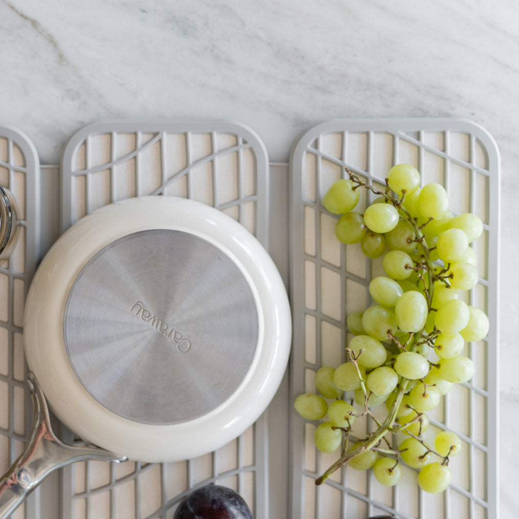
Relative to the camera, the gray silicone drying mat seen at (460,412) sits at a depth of 670 mm.
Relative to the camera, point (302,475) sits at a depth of 669 mm.
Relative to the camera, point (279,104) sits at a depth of 675 mm.
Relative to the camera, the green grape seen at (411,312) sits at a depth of 603 mm.
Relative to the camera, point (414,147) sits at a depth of 666 mm.
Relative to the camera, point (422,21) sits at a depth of 675 mm.
